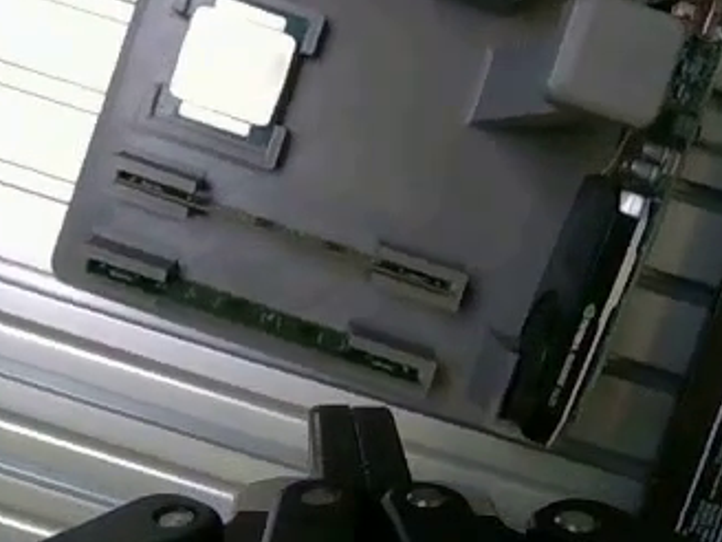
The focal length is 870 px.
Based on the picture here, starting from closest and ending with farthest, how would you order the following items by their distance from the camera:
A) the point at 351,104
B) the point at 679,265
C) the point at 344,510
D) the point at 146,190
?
the point at 344,510 < the point at 146,190 < the point at 351,104 < the point at 679,265

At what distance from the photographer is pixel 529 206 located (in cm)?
35.7

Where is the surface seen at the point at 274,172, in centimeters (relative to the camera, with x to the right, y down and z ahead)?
(-3.6, -4.0, 34.8)

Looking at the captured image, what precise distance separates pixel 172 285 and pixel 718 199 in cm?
22.7

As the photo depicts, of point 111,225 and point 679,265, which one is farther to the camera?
point 679,265

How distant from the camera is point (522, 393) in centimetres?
31.3

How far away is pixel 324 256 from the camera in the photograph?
354mm

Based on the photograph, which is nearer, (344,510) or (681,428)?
(344,510)

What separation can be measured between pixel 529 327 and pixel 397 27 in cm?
12.8

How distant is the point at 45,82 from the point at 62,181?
42mm

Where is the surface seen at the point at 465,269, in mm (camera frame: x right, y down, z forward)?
(42, -1, 359)

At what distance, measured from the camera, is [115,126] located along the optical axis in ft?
1.12

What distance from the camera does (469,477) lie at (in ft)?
1.24

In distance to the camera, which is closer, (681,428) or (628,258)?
(628,258)

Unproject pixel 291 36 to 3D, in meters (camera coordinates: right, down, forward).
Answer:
(-0.027, -0.091, 0.330)

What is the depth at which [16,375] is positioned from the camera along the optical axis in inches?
14.39

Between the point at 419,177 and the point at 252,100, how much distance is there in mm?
75

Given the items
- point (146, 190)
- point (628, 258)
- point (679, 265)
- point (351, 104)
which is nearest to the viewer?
point (628, 258)

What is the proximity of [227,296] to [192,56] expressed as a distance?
98mm

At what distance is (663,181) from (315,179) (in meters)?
0.13

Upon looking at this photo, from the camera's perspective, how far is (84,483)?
14.63 inches

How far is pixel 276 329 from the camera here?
0.36 m

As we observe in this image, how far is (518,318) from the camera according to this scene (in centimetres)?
36.2
